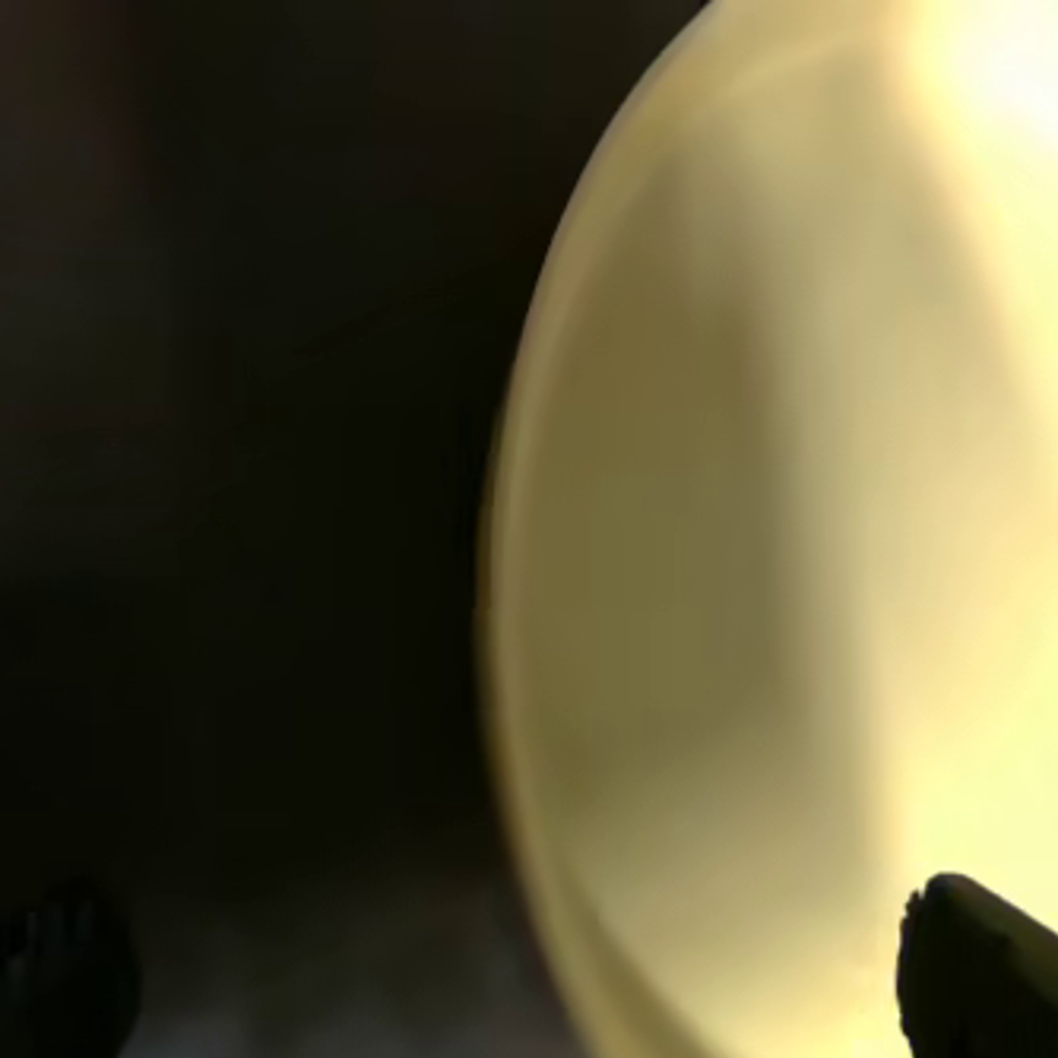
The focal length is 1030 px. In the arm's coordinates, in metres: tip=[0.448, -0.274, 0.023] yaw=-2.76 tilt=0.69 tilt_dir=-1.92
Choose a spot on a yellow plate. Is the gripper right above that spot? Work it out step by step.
Yellow plate: at (951, 574)
Spot straight below the gripper: (384, 871)
Error right in the image ≈ 0.093 m
Error up in the image ≈ 0.036 m
Image right, in the arm's axes = (cos(yaw), sin(yaw)) = (cos(-2.76), sin(-2.76)) = (-0.928, -0.372)
Image up, in the arm's axes = (-sin(yaw), cos(yaw)) = (0.372, -0.928)
Move = error right × image right + error up × image up = 0.093 × (-0.928, -0.372) + 0.036 × (0.372, -0.928) = (-0.073, -0.068) m
Goal = tip + move = (0.448, -0.274) + (-0.073, -0.068) = (0.375, -0.342) m
Distance to move = √((-0.073)² + (-0.068)²) = 0.100 m
Lined up (within 0.02 m)? 0.100 ≥ 0.02, so no
